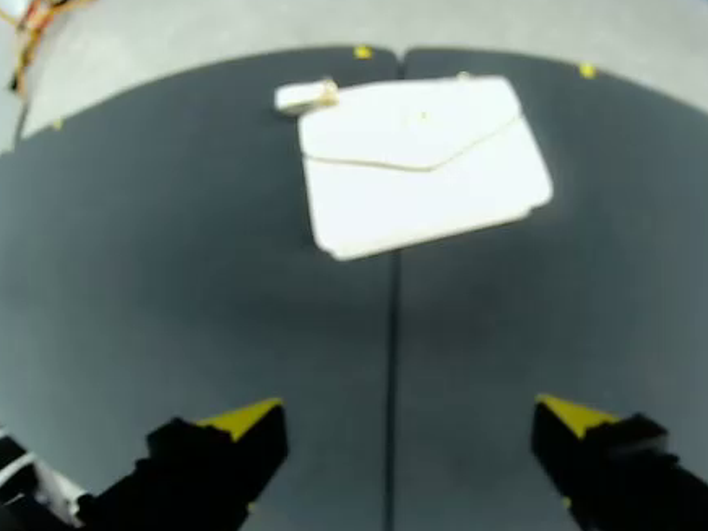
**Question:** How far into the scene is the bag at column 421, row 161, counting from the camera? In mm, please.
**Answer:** Approximately 260 millimeters.

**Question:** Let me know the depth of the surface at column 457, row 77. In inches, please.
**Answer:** It's 12.6 inches away.

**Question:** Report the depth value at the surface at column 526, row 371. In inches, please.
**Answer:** Looks like 11.8 inches.

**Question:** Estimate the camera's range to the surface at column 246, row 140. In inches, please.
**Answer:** It's roughly 13.9 inches from the lens.

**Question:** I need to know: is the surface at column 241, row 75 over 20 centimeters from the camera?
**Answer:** Yes.

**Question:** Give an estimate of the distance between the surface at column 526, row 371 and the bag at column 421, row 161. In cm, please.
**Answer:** I'd say 22.5 centimeters.

